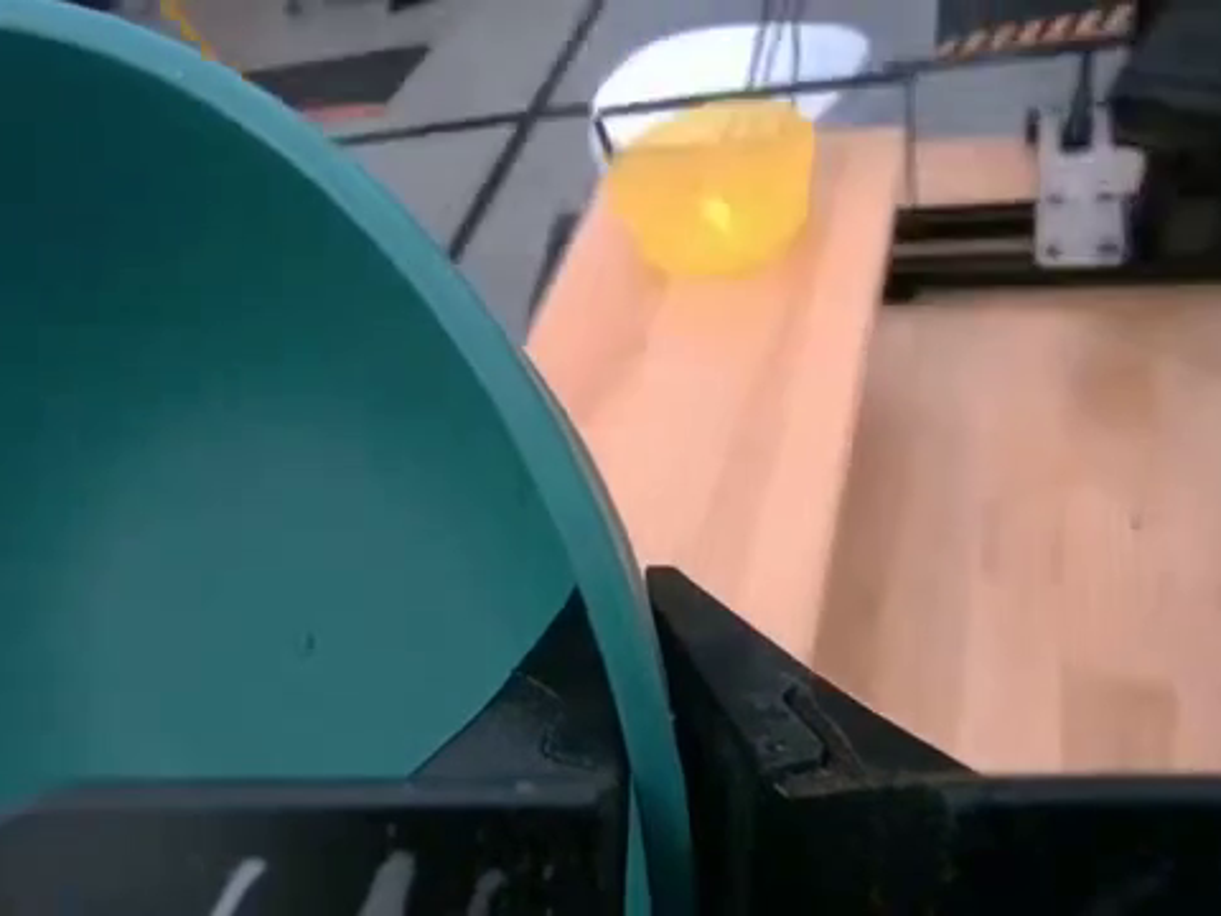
[INFO] the yellow bowl aperture needed: 0.12 metres
